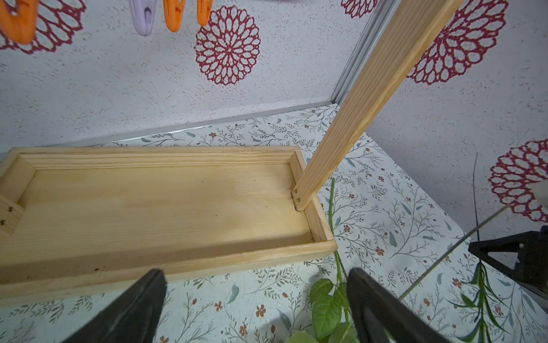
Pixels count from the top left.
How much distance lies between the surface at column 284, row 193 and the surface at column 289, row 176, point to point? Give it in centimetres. 5.0 cm
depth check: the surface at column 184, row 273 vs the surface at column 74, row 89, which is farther the surface at column 74, row 89
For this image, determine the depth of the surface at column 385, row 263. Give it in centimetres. 39.0 cm
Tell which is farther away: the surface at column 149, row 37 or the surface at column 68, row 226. the surface at column 149, row 37
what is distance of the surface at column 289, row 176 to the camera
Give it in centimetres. 47.8 cm
